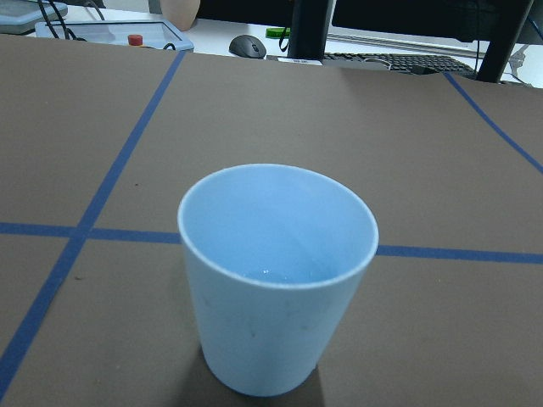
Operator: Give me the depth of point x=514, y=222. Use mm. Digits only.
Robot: 344
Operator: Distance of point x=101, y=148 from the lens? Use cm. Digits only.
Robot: 36.4
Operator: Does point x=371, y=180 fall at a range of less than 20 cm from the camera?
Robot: No
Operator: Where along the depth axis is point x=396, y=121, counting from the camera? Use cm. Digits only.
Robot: 50.0
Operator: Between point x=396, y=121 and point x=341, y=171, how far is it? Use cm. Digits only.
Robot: 16.6
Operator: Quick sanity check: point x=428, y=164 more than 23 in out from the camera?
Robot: No
